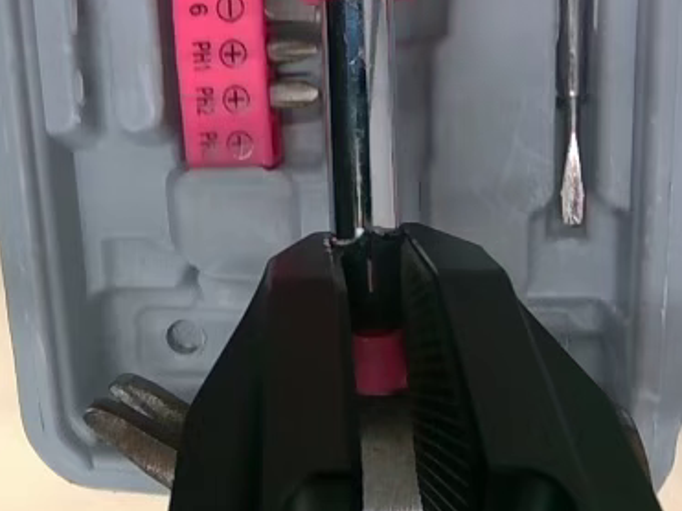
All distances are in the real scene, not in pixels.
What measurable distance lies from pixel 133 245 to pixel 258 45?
1.93 inches

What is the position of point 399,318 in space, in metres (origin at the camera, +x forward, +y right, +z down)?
(0.101, 0.008, 0.009)

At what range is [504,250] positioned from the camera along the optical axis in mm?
129

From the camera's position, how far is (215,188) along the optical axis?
13.0 cm

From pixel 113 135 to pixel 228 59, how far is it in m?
0.030

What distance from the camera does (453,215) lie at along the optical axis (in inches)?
5.05

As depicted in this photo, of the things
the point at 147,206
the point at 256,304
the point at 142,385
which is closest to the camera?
the point at 256,304

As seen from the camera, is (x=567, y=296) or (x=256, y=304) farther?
(x=567, y=296)

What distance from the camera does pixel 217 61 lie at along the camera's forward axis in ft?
0.404

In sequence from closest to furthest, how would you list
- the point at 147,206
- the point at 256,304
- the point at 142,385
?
the point at 256,304, the point at 142,385, the point at 147,206

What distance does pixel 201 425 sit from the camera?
2.68 inches

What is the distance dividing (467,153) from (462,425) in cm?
6.9

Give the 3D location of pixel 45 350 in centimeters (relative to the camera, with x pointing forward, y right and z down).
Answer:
(14.1, -5.8, 1.9)

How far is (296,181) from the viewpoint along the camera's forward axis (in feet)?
0.422

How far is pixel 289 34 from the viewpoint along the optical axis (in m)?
0.125

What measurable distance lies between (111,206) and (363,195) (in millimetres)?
64

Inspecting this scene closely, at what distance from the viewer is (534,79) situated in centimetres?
12.0

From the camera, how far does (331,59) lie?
0.317 ft

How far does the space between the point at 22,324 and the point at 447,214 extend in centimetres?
8.4

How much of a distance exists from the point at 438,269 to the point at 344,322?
0.048 ft

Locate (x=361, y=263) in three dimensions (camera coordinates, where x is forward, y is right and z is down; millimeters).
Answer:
(99, 3, 1)

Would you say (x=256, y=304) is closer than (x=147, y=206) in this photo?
Yes

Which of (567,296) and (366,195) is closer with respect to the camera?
(366,195)
